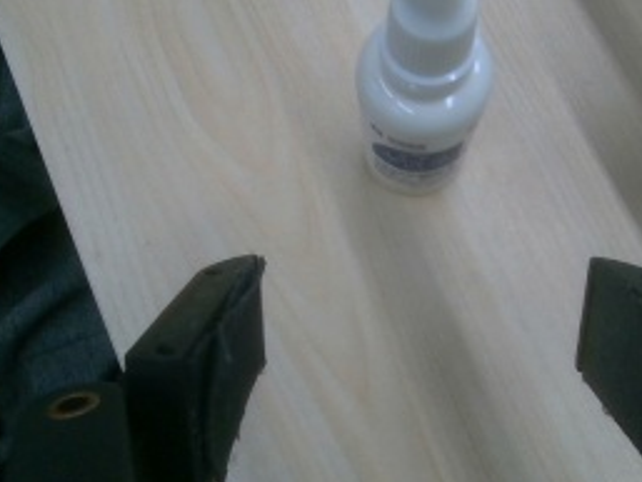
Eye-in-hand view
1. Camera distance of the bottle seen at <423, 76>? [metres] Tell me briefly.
The z-distance from the camera to the bottle seen at <423, 76> is 0.107 metres.
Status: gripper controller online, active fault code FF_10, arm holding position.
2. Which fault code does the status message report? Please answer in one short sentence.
The status message reports fault code FF_10.
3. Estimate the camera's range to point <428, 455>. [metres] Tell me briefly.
Along the camera's viewing axis, point <428, 455> is 0.149 metres out.
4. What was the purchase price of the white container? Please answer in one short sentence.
The photo does not show the price of the white container, so I cannot tell.
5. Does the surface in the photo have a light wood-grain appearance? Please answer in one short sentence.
Yes, the surface has a light wood-grain appearance.
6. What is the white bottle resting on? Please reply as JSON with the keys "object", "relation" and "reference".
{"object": "white bottle", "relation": "on", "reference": "light wood-grain surface"}
